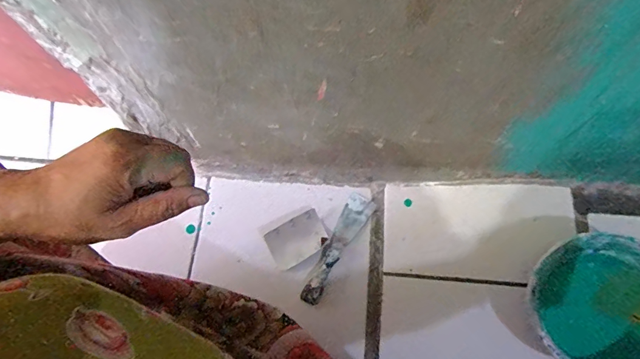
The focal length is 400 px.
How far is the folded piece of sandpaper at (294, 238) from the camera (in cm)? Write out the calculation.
Edges: (268, 250), (324, 223)
Physical span ~ 10.5 cm
Span in the image = sqrt((324 - 268)**2 + (250 - 223)**2) = 62 px
Distance = focal length * physical span / span in the image = 400 * 10.5 / 62 = 67.7 cm
